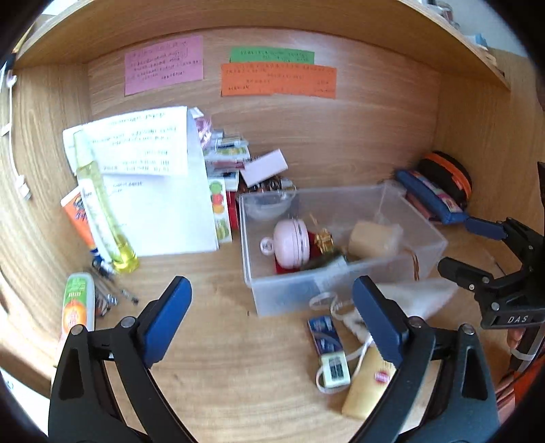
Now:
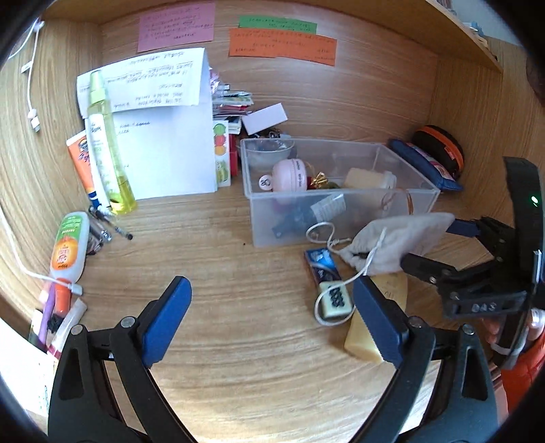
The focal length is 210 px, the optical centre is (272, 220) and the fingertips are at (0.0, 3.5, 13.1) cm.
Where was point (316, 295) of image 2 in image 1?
[317, 366]
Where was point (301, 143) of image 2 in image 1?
[304, 194]
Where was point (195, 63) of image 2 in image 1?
[178, 127]
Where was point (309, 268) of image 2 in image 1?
[311, 338]
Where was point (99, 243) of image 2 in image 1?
[106, 307]
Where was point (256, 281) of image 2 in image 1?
[261, 351]
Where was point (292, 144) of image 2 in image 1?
[294, 193]
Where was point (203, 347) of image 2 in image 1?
[215, 413]
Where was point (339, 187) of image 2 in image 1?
[344, 254]
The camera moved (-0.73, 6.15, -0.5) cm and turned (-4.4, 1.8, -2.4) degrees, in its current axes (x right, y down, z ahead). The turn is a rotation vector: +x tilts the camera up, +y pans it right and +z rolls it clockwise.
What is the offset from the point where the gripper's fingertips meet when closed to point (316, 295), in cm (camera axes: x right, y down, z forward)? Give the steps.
Match in image 1: (317, 366)
Lens distortion: too large to triangulate
Depth by eye: about 19.0 cm
Right of the camera: about 4.2 cm
Down from the camera: about 7.2 cm
From the fingertips = (right, down, depth) - fingertips = (4.2, 7.2, 19.0) - (0.0, 3.5, 13.1) = (4.2, 3.7, 5.9) cm
Between the fingers? no
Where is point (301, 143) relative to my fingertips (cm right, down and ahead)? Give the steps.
Match in image 1: (304, 194)
Lens distortion: too large to triangulate
Depth by eye: about 31.6 cm
Right of the camera: about 4.7 cm
Down from the camera: about -12.4 cm
From the fingertips = (right, down, depth) - fingertips = (4.7, -12.4, 31.6) - (0.0, 3.5, 13.1) = (4.7, -15.9, 18.5) cm
Between the fingers? no
